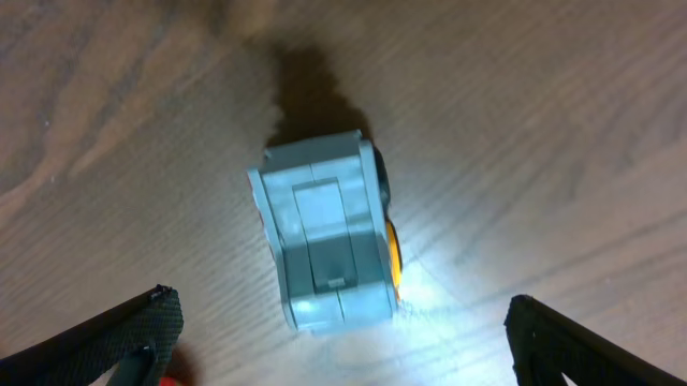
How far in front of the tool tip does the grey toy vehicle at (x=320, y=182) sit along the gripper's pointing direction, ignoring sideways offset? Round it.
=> 5cm.
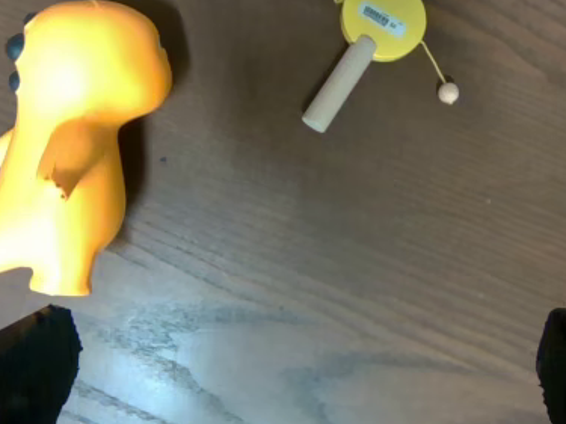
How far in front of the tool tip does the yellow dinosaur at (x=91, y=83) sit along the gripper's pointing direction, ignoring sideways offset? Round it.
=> 14cm.
